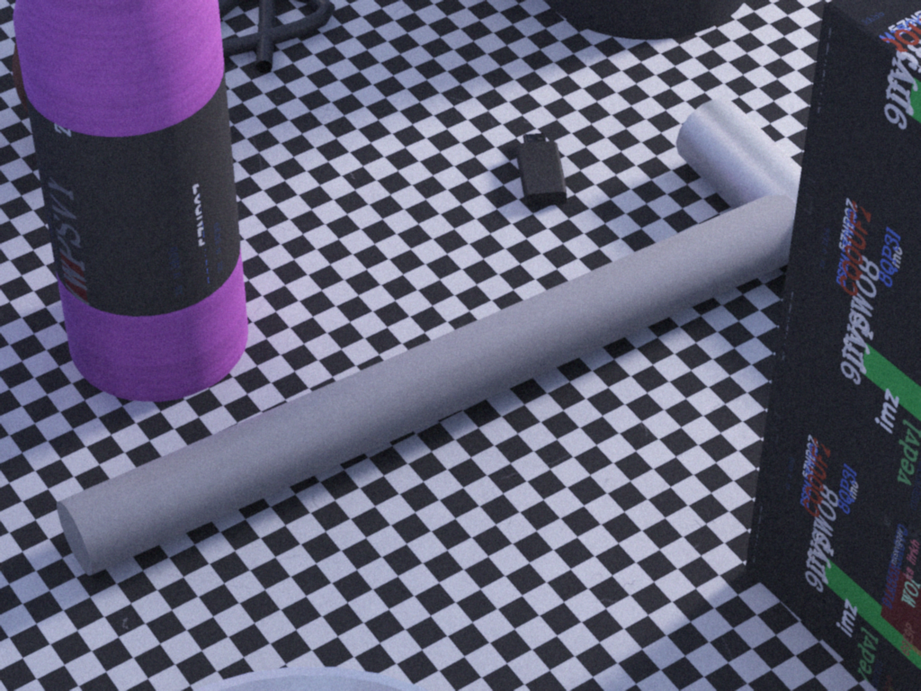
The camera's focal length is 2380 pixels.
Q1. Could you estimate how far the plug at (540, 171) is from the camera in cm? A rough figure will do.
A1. Close to 84 cm.

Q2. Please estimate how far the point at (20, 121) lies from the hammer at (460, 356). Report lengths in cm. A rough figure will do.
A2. About 22 cm.

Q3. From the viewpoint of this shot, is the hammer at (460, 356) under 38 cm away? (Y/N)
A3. N

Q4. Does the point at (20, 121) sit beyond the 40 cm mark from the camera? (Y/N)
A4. Y

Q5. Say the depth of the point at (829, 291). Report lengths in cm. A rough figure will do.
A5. About 62 cm.

